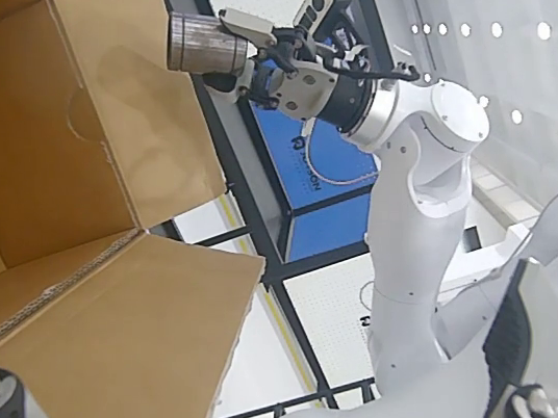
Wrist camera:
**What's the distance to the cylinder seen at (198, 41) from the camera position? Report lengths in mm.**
Close to 441 mm.

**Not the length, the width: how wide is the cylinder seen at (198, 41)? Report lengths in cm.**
It's about 4.9 cm across.

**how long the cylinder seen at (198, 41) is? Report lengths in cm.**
That's around 7.2 cm.

